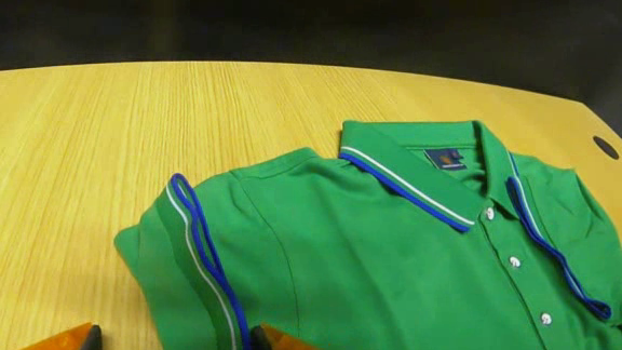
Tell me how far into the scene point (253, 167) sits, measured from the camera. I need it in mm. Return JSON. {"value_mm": 205}
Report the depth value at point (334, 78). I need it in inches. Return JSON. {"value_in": 12.5}
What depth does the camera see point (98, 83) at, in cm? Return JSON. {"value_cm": 23.1}
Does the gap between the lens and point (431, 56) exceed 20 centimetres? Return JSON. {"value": true}
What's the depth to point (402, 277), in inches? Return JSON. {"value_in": 7.1}
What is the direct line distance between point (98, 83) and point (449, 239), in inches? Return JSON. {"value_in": 11.4}
